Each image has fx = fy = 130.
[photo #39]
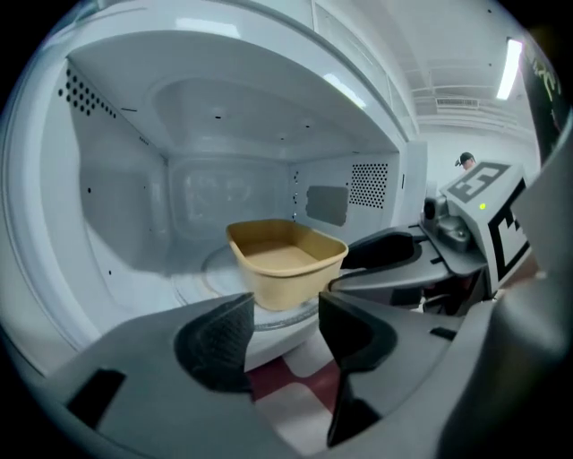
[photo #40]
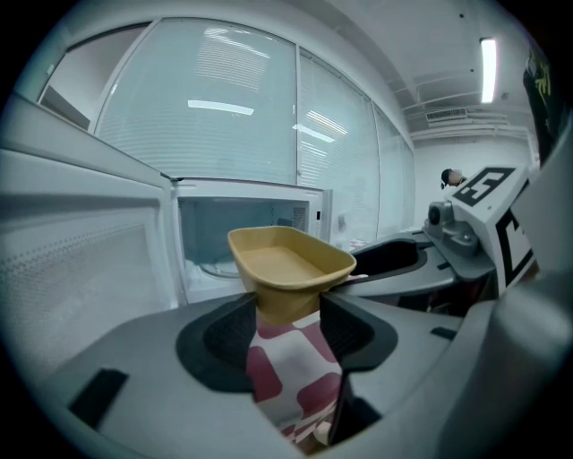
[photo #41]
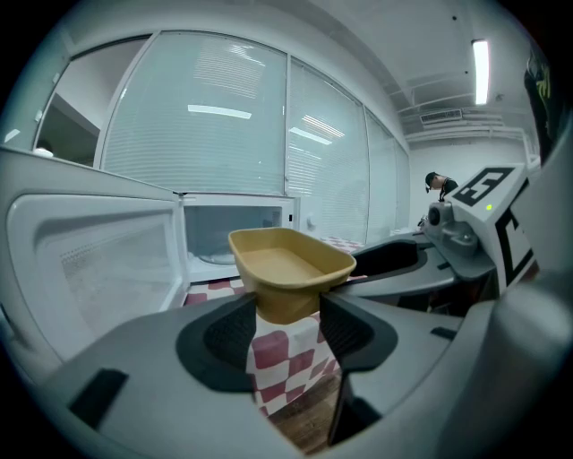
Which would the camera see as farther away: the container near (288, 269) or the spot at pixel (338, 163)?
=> The spot at pixel (338, 163)
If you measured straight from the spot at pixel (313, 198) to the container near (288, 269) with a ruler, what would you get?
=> 0.325 meters
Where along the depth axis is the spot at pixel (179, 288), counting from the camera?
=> 0.231 meters
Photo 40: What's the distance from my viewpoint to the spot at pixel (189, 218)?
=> 0.363 meters
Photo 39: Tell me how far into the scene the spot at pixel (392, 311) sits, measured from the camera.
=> 0.048 meters
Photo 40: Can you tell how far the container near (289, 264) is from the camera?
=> 0.156 meters
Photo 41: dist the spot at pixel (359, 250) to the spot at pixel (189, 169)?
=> 0.765 meters
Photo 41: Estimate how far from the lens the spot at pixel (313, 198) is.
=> 0.429 meters
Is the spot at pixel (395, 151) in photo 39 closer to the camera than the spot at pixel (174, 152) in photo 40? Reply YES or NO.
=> YES
